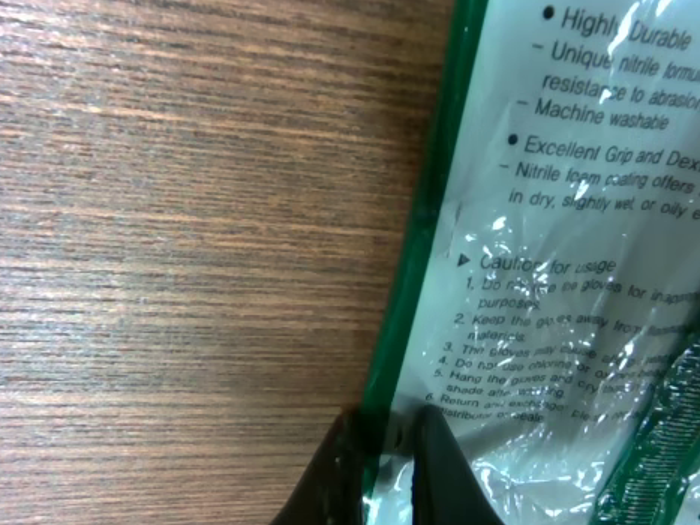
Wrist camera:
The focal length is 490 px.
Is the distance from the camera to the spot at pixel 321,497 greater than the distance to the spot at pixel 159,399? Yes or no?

No.

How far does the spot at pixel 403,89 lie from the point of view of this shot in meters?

0.072

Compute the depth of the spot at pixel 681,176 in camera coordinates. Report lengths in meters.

0.071

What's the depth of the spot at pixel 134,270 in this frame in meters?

0.080

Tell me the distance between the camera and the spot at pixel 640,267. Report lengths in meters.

0.078

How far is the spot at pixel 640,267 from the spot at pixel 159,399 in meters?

0.088

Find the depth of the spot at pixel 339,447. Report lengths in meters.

0.078

